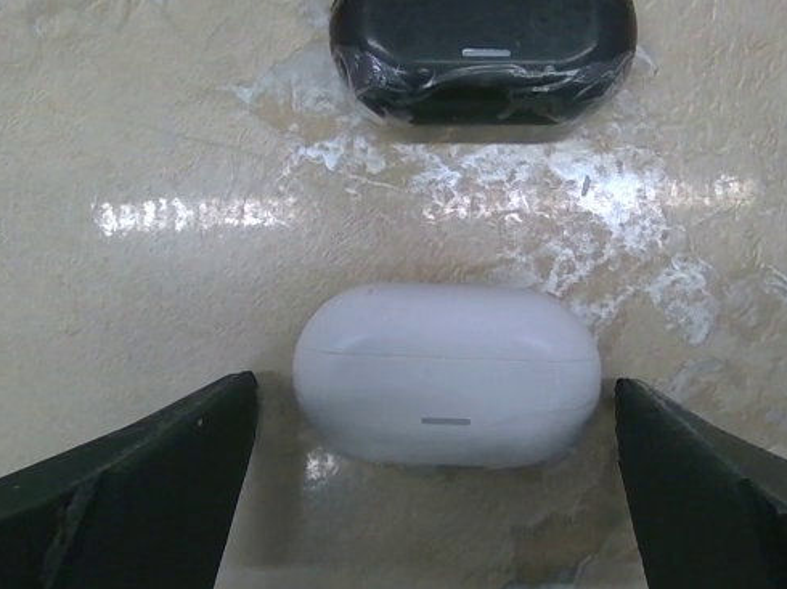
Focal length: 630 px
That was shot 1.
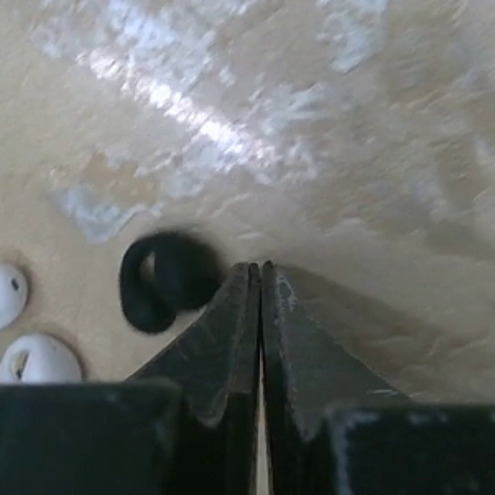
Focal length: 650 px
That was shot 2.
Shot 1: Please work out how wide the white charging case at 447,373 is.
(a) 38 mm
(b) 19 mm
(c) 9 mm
(a)
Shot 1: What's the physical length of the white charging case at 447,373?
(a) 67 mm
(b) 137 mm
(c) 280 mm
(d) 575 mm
(a)
